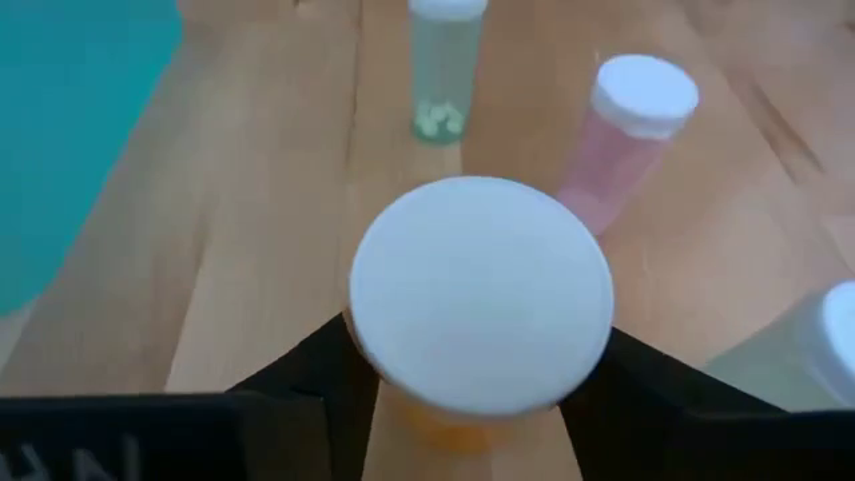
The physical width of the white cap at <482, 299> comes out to 46mm.
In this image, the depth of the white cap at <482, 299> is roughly 75mm.
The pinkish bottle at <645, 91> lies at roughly 118mm from the camera.
